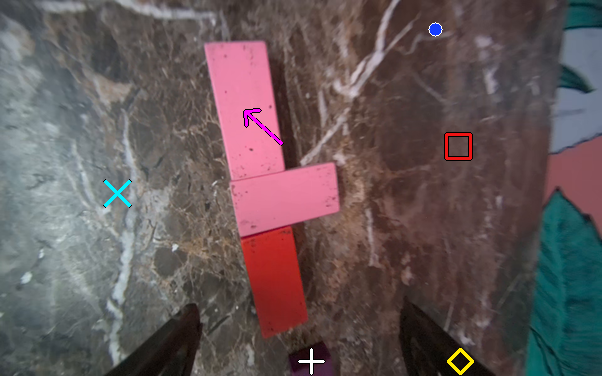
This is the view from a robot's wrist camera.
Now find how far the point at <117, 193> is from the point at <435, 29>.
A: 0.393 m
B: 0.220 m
B

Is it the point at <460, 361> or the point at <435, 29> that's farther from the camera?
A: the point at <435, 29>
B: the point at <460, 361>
A

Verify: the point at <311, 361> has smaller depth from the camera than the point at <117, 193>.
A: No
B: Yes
A

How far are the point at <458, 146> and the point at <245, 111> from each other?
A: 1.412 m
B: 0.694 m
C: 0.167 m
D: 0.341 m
C

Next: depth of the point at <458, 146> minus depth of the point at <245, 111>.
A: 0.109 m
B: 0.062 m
B

